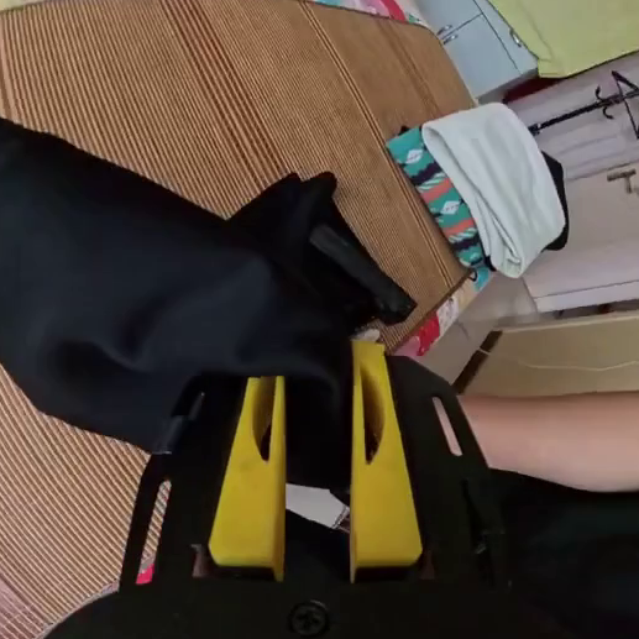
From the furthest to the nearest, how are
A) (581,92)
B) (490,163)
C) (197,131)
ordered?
(581,92), (490,163), (197,131)

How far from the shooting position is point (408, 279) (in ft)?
1.892

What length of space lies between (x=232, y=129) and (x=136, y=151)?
13.7cm

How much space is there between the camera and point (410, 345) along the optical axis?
532 mm

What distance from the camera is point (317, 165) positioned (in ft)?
1.632

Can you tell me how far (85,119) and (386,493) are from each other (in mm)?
451

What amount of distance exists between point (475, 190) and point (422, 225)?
0.118 metres

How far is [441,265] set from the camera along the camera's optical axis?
2.114ft

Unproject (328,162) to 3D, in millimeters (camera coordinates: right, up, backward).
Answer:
(13, 242, -511)

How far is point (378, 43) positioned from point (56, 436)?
92.1 centimetres

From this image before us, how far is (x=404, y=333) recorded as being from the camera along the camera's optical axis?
1.752ft

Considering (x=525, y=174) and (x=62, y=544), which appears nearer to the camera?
(x=62, y=544)

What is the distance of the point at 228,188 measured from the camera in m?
0.407

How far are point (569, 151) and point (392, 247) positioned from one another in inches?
69.61

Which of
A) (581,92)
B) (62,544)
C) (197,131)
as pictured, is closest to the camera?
(62,544)

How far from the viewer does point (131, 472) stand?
1.018 feet

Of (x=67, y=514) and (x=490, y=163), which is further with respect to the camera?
(x=490, y=163)

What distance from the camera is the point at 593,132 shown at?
4.437 feet

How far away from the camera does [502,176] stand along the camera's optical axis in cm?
54.7

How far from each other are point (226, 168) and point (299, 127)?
0.500 ft

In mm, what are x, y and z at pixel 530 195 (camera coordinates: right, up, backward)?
(410, 249, -589)

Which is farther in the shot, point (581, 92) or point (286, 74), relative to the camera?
point (581, 92)

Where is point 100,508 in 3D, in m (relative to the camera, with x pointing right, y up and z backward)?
(-0.231, -0.192, -0.288)
